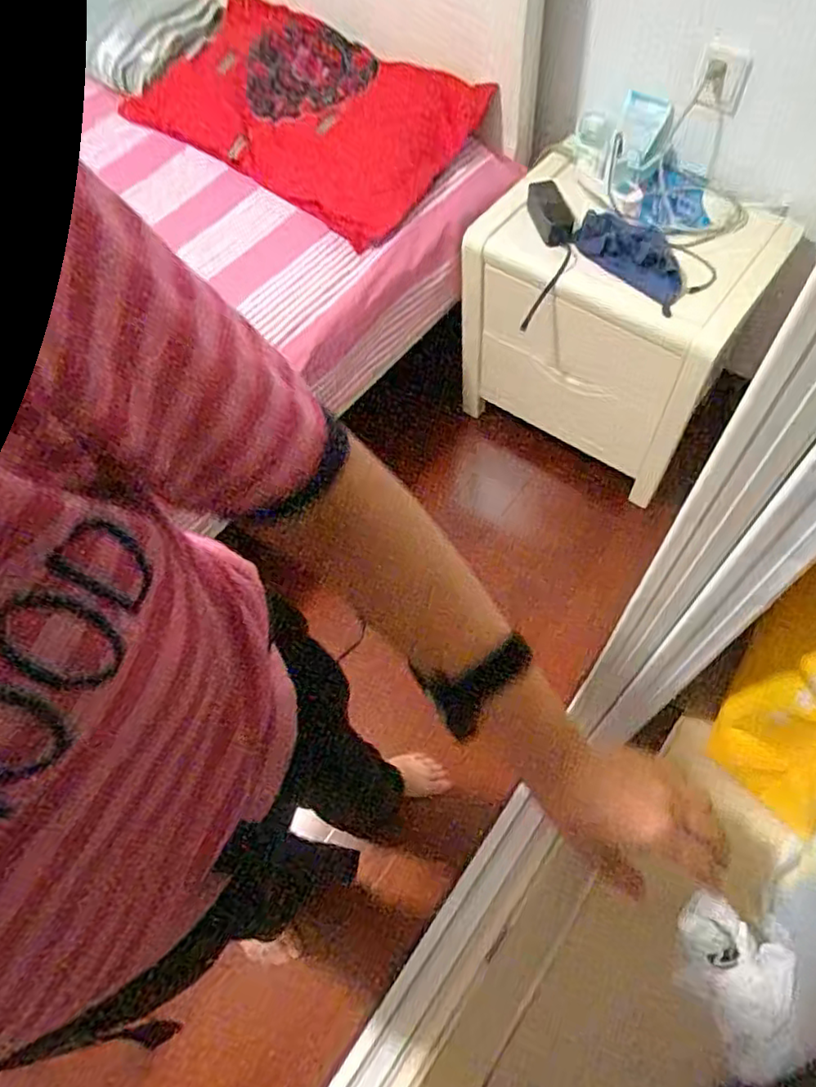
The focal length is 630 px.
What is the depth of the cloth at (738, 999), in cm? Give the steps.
Opposite edges: (728, 904), (738, 1079)
Physical size: about 12.3 cm
Size in pixels = sqrt((738 - 728)^2 + (1079 - 904)^2) = 175 px
Depth = focal length * physical size / size in pixels = 630 * 12.3 / 175 = 44.3 cm
